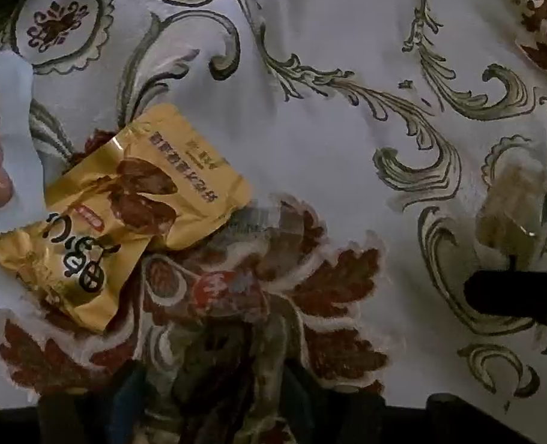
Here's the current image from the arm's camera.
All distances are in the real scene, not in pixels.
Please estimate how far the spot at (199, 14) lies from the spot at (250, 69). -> 4.0 centimeters
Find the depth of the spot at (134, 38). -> 18.7 centimeters
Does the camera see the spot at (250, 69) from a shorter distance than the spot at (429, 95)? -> yes
